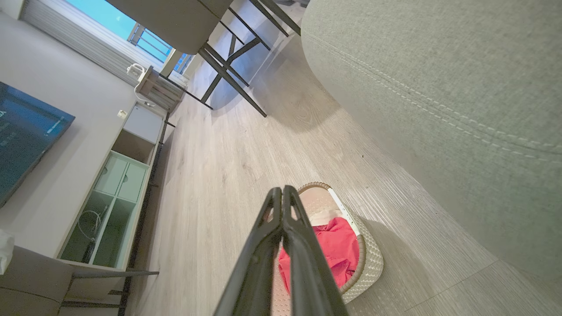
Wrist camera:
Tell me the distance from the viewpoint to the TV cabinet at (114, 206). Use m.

1.58

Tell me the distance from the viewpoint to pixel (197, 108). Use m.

2.31

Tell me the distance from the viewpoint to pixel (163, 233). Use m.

1.46

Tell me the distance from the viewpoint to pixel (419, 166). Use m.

0.26

